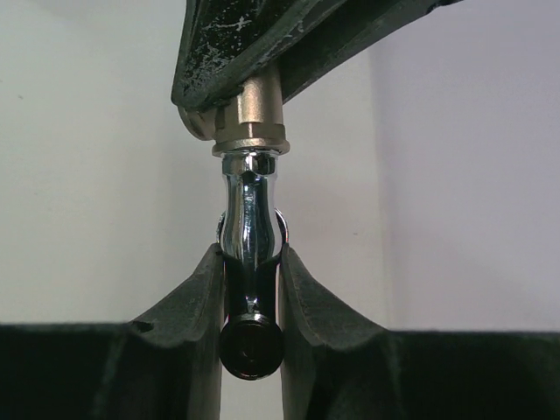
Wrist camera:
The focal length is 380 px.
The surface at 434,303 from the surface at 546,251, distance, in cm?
20 cm
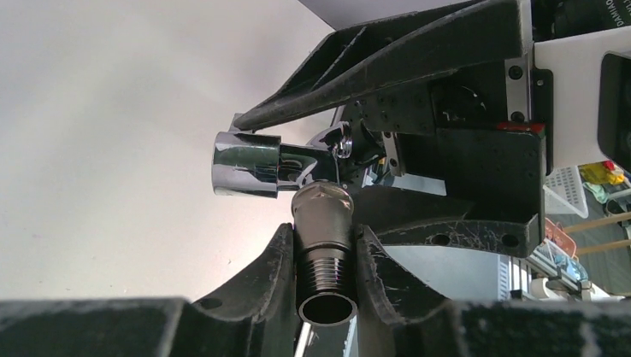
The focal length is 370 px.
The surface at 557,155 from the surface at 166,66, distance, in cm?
49 cm
